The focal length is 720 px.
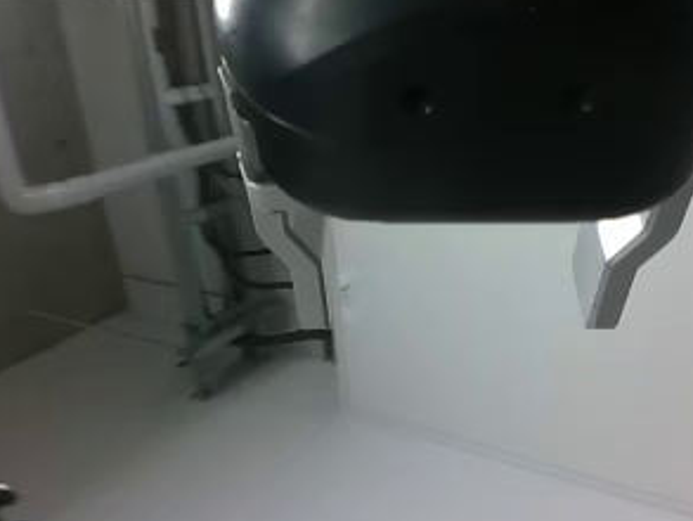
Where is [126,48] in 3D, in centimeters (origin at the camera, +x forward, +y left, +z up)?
(225.8, 66.1, 63.9)

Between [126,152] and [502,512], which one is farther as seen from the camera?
[126,152]

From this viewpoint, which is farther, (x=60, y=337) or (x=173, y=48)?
(x=60, y=337)

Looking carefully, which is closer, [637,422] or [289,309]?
[637,422]

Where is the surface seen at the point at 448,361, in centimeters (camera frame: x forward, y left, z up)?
(162.7, -23.3, -23.0)

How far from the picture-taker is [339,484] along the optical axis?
1629mm

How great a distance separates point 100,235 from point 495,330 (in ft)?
5.393

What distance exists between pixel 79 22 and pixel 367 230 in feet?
4.314

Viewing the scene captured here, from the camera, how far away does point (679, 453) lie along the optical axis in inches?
54.06

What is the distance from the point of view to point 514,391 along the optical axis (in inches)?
60.94

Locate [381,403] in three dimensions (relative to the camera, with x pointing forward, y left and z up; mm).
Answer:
(1797, -89, -360)

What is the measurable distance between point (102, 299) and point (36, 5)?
38.98 inches

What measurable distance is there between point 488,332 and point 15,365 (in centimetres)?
160.6

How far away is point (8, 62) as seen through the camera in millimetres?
2292

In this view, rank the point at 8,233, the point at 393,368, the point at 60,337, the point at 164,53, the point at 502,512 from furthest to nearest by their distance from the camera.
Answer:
the point at 60,337, the point at 8,233, the point at 164,53, the point at 393,368, the point at 502,512

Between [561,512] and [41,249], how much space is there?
1.853m

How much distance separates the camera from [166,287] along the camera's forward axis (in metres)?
2.579

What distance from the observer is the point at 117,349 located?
7.932ft

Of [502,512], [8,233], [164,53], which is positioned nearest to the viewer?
[502,512]

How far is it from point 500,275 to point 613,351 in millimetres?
270

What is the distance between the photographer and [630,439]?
142.6 cm

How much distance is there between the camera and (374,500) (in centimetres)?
156.2

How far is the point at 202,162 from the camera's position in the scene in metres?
1.803
